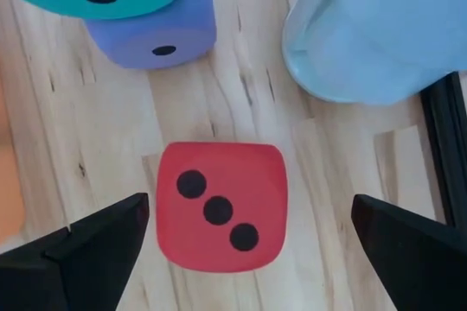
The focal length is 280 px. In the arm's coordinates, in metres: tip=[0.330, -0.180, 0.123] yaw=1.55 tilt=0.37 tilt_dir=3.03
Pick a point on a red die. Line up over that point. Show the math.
Red die: pixel (221, 195)
Spot straight below the gripper: (240, 190)
Error right in the image ≈ -0.011 m
Error up in the image ≈ -0.003 m
Image right, in the arm's axes = (cos(yaw), sin(yaw)) = (cos(1.55), sin(1.55)) = (0.021, 1.000)
Image up, in the arm's axes = (-sin(yaw), cos(yaw)) = (-1.000, 0.021)
Move = error right × image right + error up × image up = -0.011 × (0.021, 1.000) + (-0.003) × (-1.000, 0.021) = (0.003, -0.011) m
Target = tip + move = (0.330, -0.180) + (0.003, -0.011) = (0.333, -0.191) m
Distance to move = √(0.003² + (-0.011)²) = 0.011 m
Lined up to begin with (within 0.02 m)? 0.011 < 0.02, so yes
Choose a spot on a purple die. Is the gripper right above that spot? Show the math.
Purple die: pixel (154, 40)
Spot straight below the gripper: (240, 190)
Error right in the image ≈ -0.055 m
Error up in the image ≈ 0.096 m
Image right, in the arm's axes = (cos(yaw), sin(yaw)) = (cos(1.55), sin(1.55)) = (0.021, 1.000)
Image up, in the arm's axes = (-sin(yaw), cos(yaw)) = (-1.000, 0.021)
Move = error right × image right + error up × image up = -0.055 × (0.021, 1.000) + 0.096 × (-1.000, 0.021) = (-0.097, -0.053) m
Target = tip + move = (0.330, -0.180) + (-0.097, -0.053) = (0.233, -0.233) m
Distance to move = √((-0.097)² + (-0.053)²) = 0.111 m
Lined up (within 0.02 m)? 0.111 ≥ 0.02, so no
